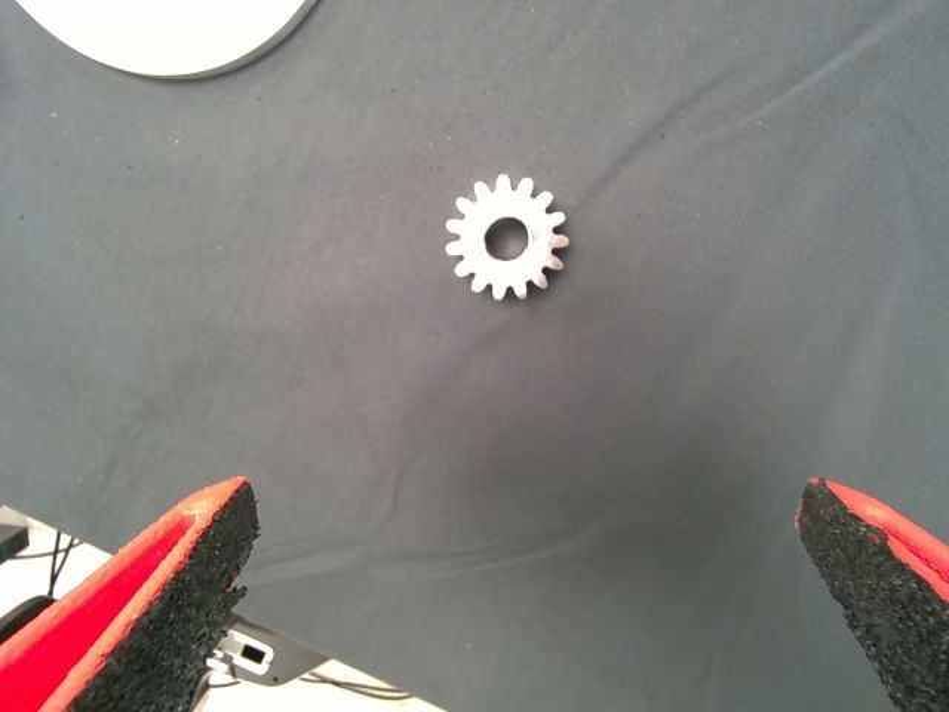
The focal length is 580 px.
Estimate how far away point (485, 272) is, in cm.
19.6
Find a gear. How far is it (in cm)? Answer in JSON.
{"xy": [498, 203], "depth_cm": 19.1}
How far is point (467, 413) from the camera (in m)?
0.233
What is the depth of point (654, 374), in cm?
22.5
